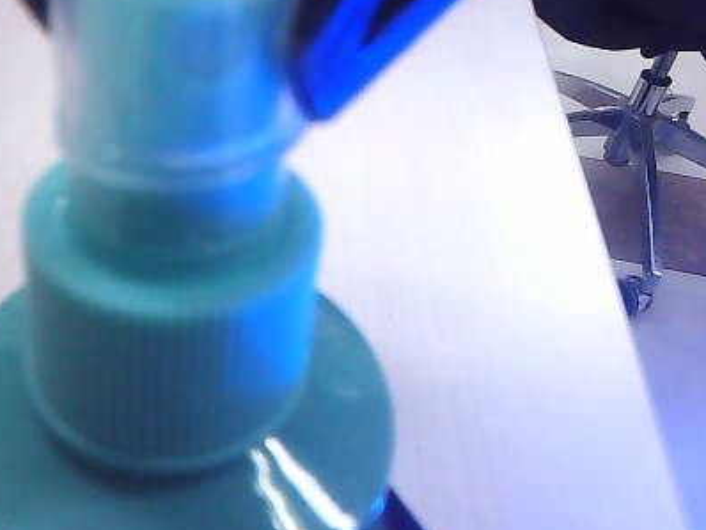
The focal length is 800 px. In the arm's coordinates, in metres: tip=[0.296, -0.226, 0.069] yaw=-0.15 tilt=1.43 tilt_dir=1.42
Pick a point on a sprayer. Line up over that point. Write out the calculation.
Sprayer: pixel (165, 348)
Going straight down, the gripper lands at: (165, 496)
Offset right in the picture ≈ 0.001 m
Offset up in the picture ≈ -0.008 m, ignoring height (the point only appears above the landing spot because of the viewpoint)
Picture right, in the arm's axes = (cos(yaw), sin(yaw)) = (cos(-0.15), sin(-0.15)) = (0.989, -0.149)
Picture up, in the arm's axes = (-sin(yaw), cos(yaw)) = (0.149, 0.989)
Move = offset right × picture right + offset up × picture up = 0.001 × (0.989, -0.149) + (-0.008) × (0.149, 0.989) = (0.000, -0.008) m
New position = tip + move = (0.296, -0.226) + (0.000, -0.008) = (0.296, -0.234) m
Distance to move = √(0.000² + (-0.008)²) = 0.008 m
Lined up before the move (within 0.02 m)? 0.008 < 0.02, so yes
